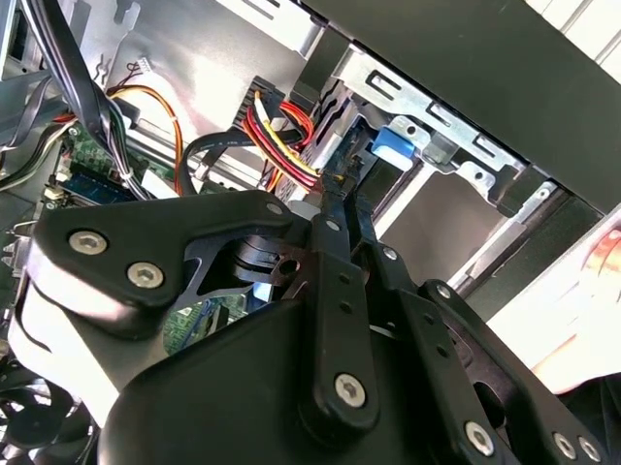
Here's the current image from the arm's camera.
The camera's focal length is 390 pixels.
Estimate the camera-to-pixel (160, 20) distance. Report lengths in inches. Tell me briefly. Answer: Roughly 10.5 in.
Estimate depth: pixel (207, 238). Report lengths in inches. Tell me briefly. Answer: 3.6 in from the camera.
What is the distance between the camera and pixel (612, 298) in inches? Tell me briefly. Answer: 14.1 in from the camera.
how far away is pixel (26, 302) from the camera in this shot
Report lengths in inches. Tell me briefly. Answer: Roughly 2.9 in from the viewpoint.
